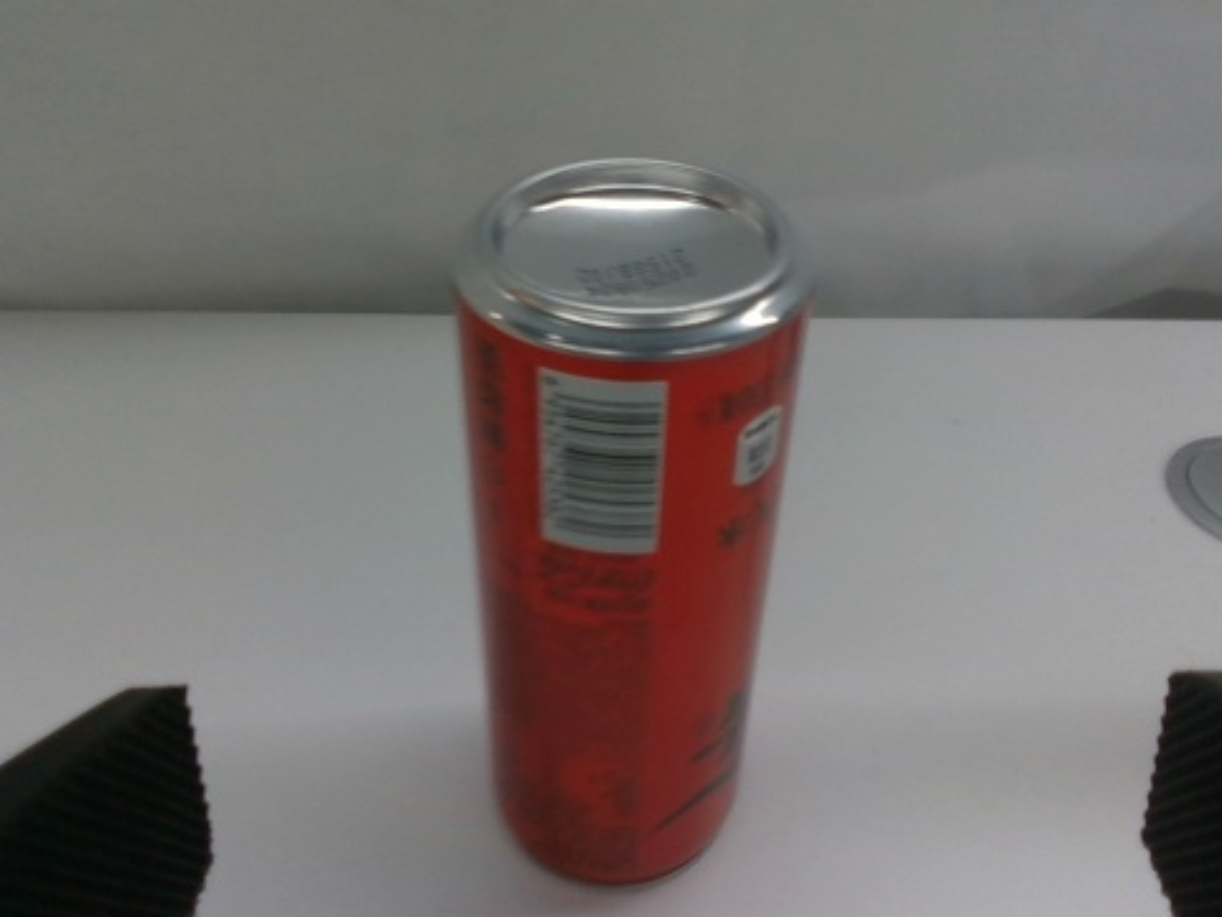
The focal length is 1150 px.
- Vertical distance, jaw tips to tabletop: 12.3 cm.
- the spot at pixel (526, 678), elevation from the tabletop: 6.7 cm.
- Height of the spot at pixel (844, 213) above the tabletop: 2.5 cm.
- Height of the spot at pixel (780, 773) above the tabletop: 0.0 cm.
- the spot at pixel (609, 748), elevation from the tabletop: 5.5 cm.
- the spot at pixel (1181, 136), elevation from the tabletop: 5.1 cm.
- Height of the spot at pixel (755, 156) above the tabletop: 4.9 cm.
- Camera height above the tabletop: 22.3 cm.
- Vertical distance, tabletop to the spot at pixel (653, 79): 7.8 cm.
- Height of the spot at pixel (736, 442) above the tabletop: 12.2 cm.
